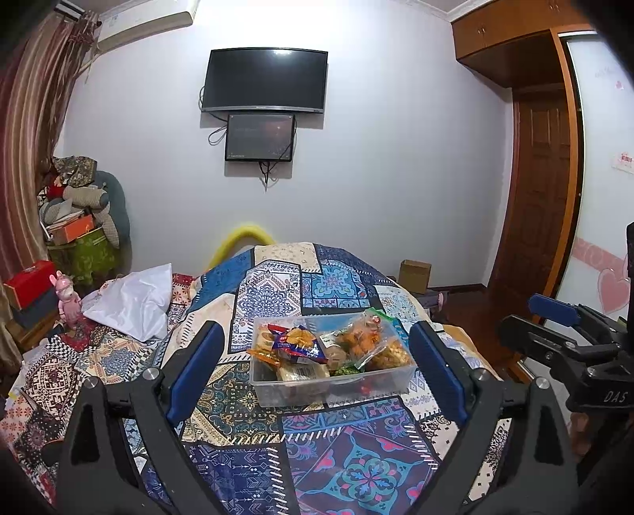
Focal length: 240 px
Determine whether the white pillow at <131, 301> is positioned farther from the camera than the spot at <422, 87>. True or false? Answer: False.
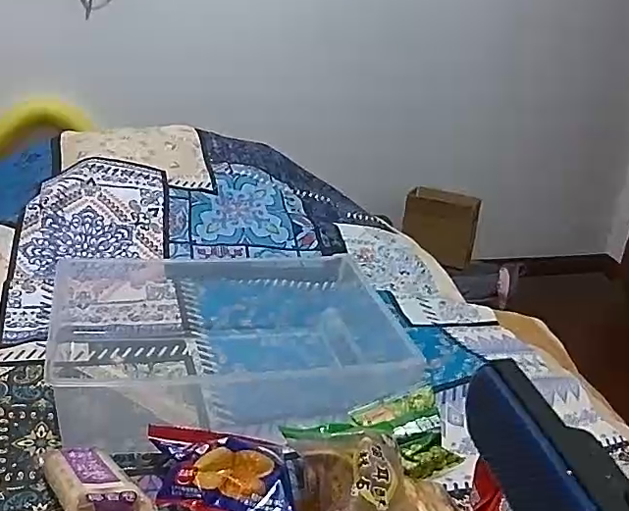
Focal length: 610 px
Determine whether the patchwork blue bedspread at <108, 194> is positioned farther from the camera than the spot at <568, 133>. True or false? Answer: False.
